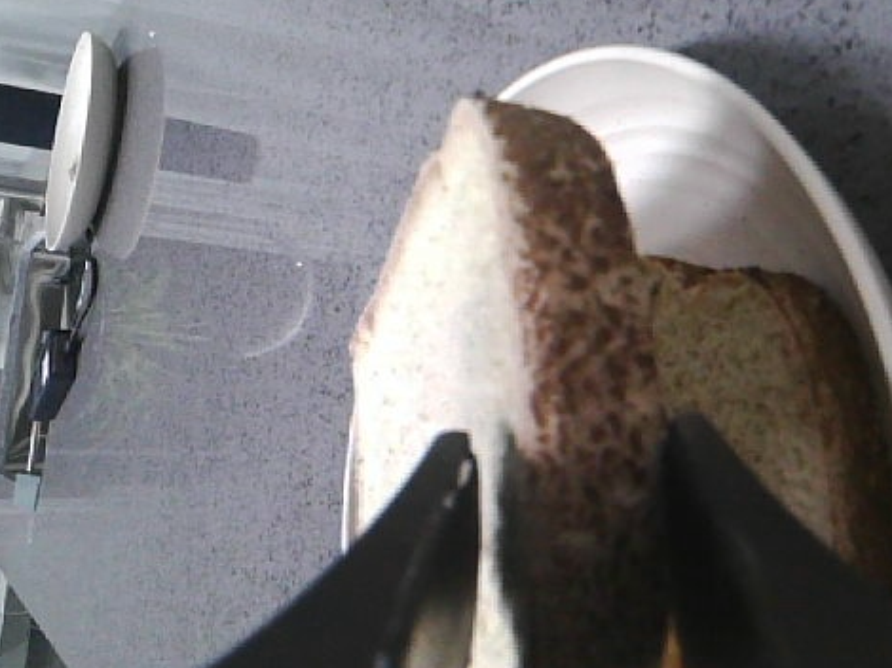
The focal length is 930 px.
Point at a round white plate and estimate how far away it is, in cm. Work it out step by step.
Position in the image: (86, 152)
Endpoints: (63, 250), (101, 40)
Span in pixels = sqrt((101 - 63)^2 + (250 - 40)^2) = 213 px
True span ≈ 19.8 cm
Depth = focal length * true span / span in pixels = 930 * 19.8 / 213 = 86.5 cm
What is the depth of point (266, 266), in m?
0.445
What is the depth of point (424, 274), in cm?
16.1
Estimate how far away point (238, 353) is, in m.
0.460
